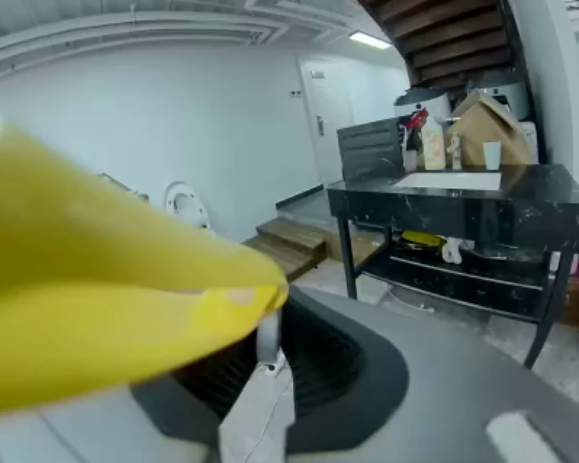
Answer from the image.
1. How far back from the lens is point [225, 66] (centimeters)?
Somewhere near 203.4 cm.
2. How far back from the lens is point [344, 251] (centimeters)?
The camera is 116.5 cm from point [344, 251].
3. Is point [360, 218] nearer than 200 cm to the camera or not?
yes
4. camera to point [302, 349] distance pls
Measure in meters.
Roughly 0.097 m from the viewpoint.
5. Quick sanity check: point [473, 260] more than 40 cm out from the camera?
yes
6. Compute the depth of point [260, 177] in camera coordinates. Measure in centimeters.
Point [260, 177] sits about 262.6 cm away.
